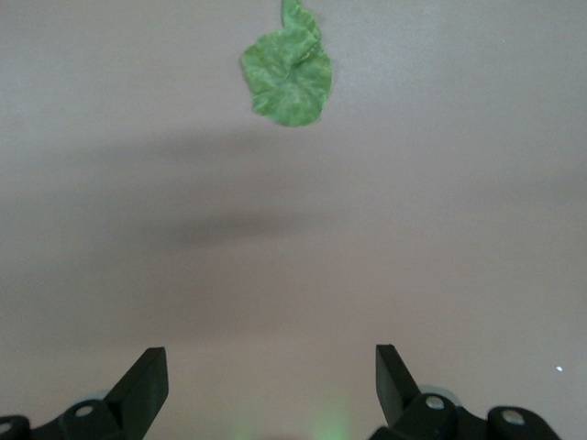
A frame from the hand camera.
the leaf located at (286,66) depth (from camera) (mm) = 413
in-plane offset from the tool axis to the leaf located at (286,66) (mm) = 3 to the right / 210 up
